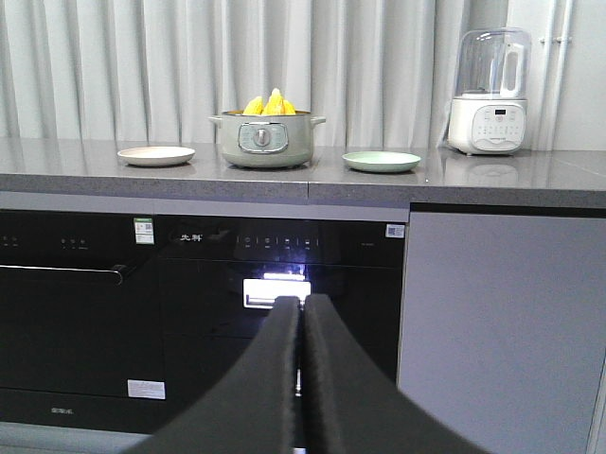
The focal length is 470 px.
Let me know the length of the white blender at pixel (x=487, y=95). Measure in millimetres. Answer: 359 mm
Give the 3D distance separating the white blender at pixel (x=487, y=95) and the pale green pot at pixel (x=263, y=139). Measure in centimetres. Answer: 70.9 cm
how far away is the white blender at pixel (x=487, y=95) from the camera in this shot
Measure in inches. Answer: 55.6 in
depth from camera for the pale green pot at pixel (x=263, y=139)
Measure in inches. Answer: 46.2 in
